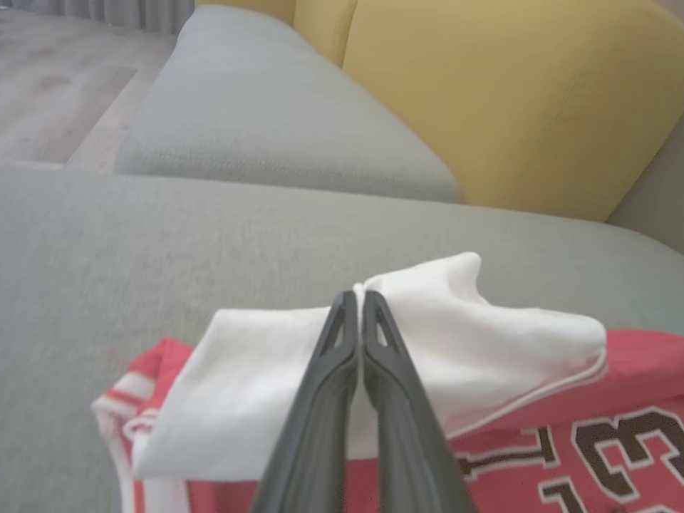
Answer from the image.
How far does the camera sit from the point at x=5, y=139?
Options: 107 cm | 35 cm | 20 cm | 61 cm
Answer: 107 cm
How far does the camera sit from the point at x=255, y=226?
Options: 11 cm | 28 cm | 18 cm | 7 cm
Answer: 28 cm
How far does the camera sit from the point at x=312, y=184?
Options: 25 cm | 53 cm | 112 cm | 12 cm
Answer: 53 cm
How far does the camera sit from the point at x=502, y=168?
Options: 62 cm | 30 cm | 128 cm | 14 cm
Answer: 62 cm
